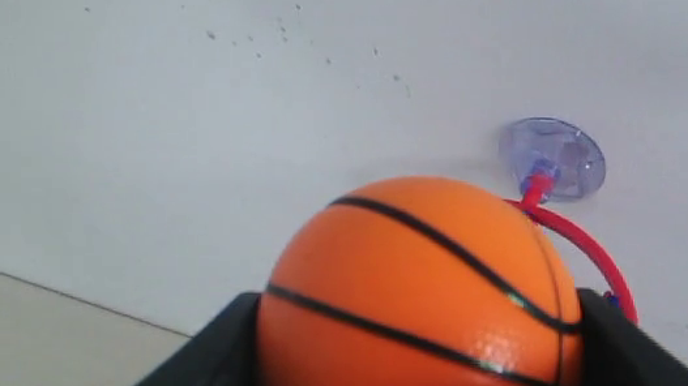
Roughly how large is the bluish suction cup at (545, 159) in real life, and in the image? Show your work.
Real size ≈ 3.5 cm
Endpoints: (506, 162), (602, 155)
Apparent size = √((602 − 506)² + (162 − 155)²) = 96 px
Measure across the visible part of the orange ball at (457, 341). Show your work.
Real size ≈ 5.1 cm
Endpoints: (257, 341), (581, 341)
Apparent size = 581 − 257 = 324 px
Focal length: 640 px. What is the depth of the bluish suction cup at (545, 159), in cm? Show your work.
Distance from the camera = focal length × real size / apparent size = 640 × 3.5 / 96 = 23.3 cm
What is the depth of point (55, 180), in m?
0.43
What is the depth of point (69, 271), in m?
0.54
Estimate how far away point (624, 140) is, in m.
0.21
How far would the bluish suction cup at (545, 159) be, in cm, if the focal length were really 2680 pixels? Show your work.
Distance from the camera = focal length × real size / apparent size = 2680 × 3.5 / 96 = 97.7 cm
